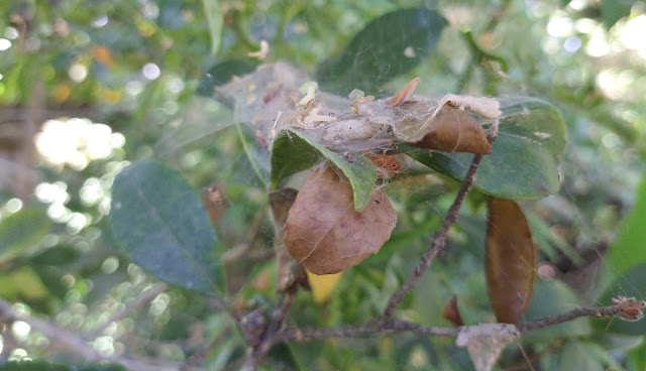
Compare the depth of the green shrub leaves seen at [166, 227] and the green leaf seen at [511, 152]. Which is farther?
the green shrub leaves

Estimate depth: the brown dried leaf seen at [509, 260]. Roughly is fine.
roughly 9 in

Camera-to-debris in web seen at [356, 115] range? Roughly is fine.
roughly 8 in

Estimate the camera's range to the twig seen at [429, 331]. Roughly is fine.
roughly 9 in

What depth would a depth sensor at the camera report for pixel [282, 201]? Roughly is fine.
roughly 9 in

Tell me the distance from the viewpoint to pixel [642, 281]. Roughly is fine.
roughly 9 in

